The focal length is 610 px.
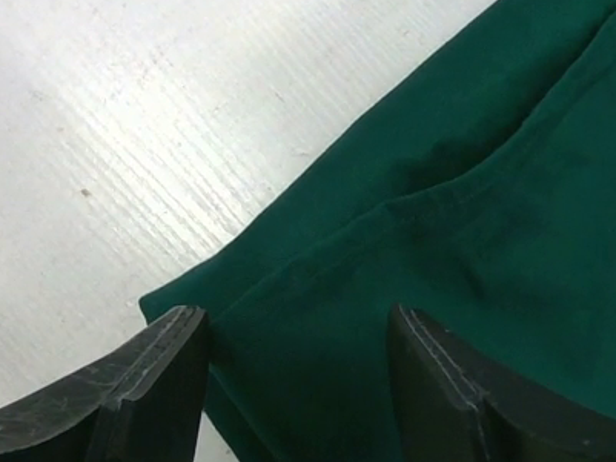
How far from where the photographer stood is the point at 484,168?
0.19 meters

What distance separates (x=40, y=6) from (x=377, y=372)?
194 mm

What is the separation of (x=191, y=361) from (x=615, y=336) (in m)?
0.15

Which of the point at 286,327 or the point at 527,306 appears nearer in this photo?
the point at 286,327

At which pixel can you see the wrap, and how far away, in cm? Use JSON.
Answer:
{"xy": [547, 223], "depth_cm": 20.0}

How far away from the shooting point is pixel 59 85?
0.24 m

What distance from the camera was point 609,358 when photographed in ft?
0.68

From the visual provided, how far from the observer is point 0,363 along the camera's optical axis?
0.720 ft

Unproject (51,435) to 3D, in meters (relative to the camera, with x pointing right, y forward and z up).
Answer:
(-0.029, 0.066, -0.023)

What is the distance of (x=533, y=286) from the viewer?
198 millimetres

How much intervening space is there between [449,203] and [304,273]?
0.05m

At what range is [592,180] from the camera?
20.6 cm

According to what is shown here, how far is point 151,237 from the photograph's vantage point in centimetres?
23.4

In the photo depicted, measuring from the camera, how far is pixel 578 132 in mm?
204

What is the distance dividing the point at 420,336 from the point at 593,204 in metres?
0.12

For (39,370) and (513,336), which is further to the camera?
(39,370)

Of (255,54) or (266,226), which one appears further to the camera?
(255,54)

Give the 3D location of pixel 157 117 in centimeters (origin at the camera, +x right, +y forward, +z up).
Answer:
(-6.0, 24.1, 4.5)
